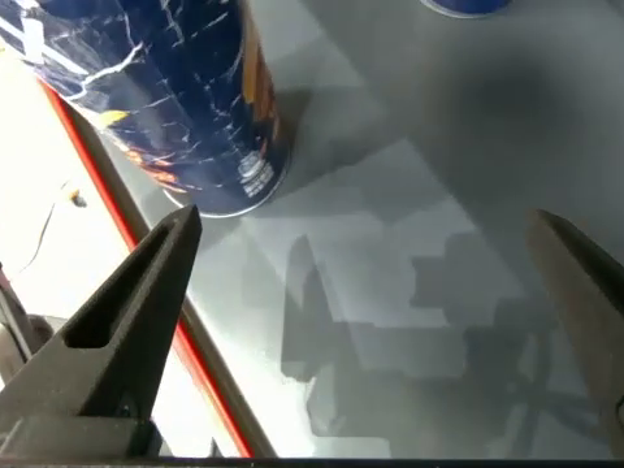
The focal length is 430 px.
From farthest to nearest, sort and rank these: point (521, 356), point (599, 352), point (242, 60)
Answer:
point (521, 356)
point (242, 60)
point (599, 352)

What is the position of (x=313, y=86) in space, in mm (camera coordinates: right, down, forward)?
(1, -81, 232)

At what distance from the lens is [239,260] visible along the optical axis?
21.3cm

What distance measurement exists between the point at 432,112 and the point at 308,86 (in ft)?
0.23

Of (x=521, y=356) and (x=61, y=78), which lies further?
(x=521, y=356)

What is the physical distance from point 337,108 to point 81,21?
0.16 meters

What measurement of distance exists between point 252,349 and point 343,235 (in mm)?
70

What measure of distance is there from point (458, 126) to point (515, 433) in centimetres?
15.2

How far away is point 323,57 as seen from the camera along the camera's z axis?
23.6 cm

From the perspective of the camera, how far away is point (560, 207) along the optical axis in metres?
0.21

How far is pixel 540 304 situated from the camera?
197 millimetres

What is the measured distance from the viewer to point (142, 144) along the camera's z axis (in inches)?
4.96

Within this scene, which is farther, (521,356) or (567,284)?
(521,356)

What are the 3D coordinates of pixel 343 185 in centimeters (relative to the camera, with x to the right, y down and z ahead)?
(1.7, -2.5, 21.8)

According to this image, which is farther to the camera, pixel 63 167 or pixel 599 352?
pixel 63 167

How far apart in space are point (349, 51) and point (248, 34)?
0.433 ft

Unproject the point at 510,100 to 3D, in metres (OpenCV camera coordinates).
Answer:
(0.107, -0.072, 0.221)

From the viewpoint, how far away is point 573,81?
22.1cm

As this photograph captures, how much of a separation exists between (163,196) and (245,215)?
0.04 m

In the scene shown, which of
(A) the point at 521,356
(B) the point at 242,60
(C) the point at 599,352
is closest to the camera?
(C) the point at 599,352

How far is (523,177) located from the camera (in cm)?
21.1

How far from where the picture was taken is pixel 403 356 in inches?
7.75

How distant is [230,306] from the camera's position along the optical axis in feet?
0.68
